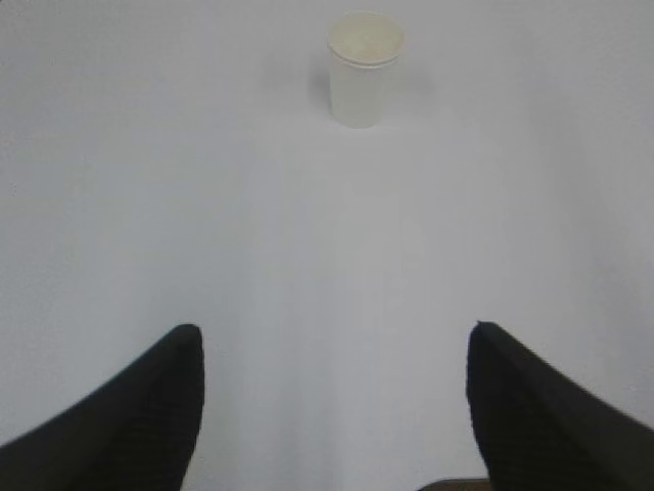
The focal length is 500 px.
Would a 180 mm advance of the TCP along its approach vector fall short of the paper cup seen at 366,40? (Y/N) Y.
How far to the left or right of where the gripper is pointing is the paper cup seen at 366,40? That's 32 mm right.
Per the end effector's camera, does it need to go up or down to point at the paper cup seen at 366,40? Direction: up.
